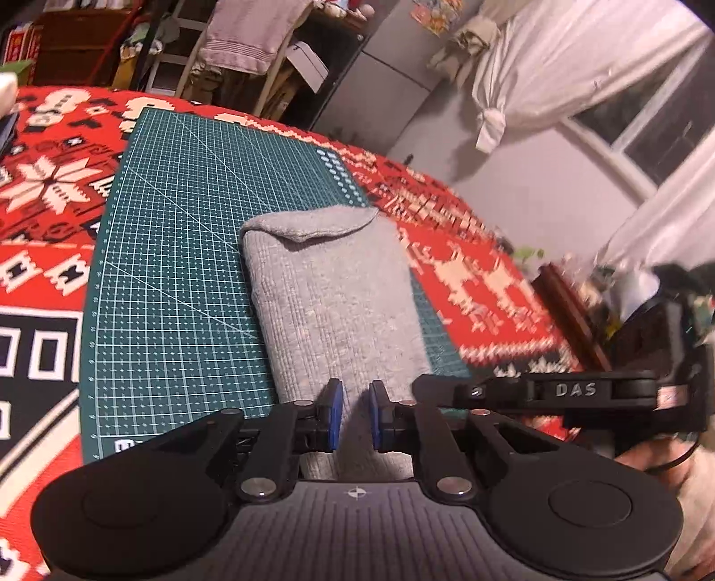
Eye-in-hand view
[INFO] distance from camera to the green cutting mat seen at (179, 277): 191mm
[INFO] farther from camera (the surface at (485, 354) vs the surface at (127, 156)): The surface at (485, 354)
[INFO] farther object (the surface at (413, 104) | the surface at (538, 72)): The surface at (413, 104)
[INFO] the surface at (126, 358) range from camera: 141mm
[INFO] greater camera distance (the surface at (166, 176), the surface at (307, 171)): The surface at (307, 171)
